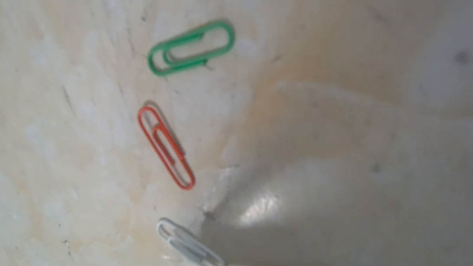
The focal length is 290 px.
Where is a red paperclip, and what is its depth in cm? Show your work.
Location: (160, 129)
Opposite edges: (142, 107), (191, 187)
Size in pixels = √((191 - 142)² + (187 - 107)²) = 94 px
Real size ≈ 2.8 cm
Distance from the camera = focal length · real size / size in pixels = 290 · 2.8 / 94 = 8.6 cm
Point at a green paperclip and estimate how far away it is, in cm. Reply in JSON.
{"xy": [178, 64], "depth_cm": 7.9}
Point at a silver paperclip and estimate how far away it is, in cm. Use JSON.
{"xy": [172, 232], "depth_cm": 10.3}
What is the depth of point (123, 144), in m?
0.10
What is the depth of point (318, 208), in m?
0.07
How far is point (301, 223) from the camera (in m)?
0.08
